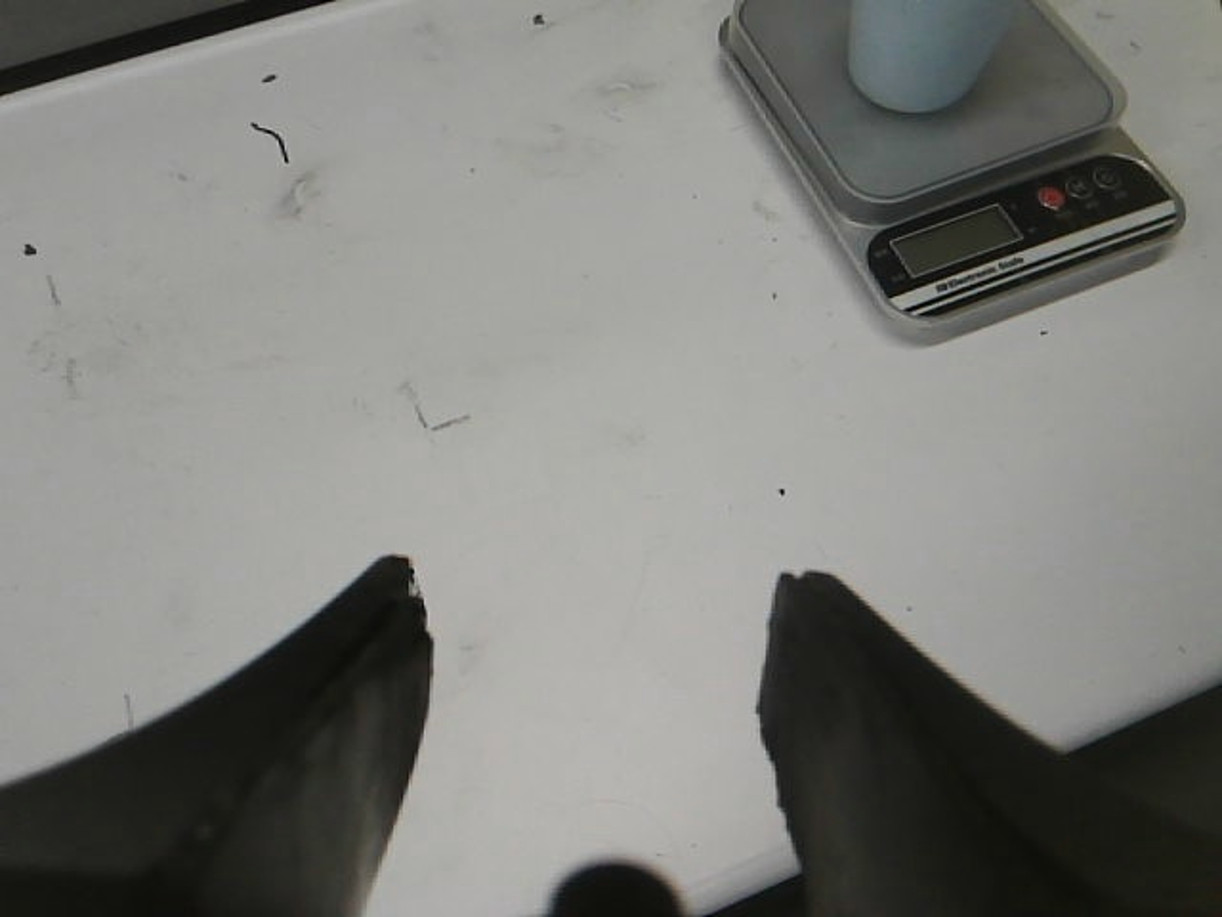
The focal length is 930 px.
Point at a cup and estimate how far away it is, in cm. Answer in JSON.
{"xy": [919, 52], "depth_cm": 38.6}
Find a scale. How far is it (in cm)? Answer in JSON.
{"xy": [1003, 201], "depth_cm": 41.7}
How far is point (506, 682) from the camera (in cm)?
34.9
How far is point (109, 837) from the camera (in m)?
0.061
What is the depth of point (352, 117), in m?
0.485
